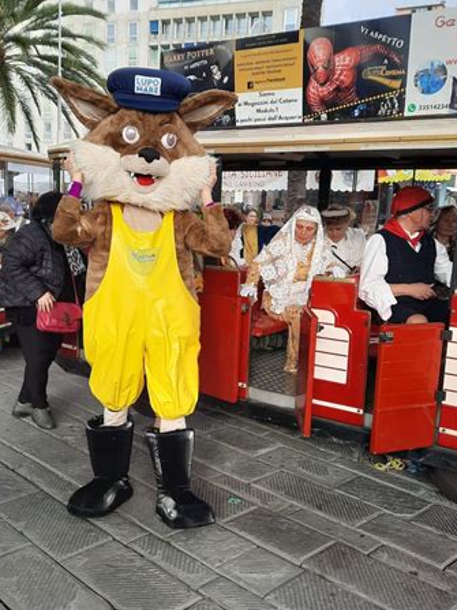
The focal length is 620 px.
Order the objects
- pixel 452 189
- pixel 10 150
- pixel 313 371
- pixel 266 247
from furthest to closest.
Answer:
pixel 452 189, pixel 10 150, pixel 266 247, pixel 313 371

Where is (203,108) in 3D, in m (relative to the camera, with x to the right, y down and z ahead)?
(-0.14, -1.09, 3.47)

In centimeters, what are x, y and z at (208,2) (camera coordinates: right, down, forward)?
(-171, -2487, 5165)

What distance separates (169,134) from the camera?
3.31m

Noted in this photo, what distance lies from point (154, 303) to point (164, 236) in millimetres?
366

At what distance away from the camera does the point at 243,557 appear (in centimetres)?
300

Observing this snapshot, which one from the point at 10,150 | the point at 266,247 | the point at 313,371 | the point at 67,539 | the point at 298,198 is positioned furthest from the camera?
the point at 298,198

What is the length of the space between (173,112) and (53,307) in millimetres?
1817

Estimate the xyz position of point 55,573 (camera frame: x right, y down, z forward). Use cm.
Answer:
(-80, 124, 279)

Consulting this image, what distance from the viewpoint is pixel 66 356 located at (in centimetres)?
532

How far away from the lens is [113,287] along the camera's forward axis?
3188 mm

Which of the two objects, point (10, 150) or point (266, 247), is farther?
point (10, 150)

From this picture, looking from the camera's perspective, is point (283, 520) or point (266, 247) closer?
point (283, 520)

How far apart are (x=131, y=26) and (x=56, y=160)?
177 feet

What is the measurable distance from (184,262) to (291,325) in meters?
1.66

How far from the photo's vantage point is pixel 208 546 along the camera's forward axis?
3.09 m

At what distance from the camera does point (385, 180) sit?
1258 centimetres

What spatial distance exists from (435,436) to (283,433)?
1.40 m

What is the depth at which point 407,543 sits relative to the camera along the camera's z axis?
3201 millimetres

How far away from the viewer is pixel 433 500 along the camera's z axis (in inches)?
146

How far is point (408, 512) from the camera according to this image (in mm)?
3545

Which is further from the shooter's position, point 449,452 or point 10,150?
point 10,150

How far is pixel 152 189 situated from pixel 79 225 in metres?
0.42
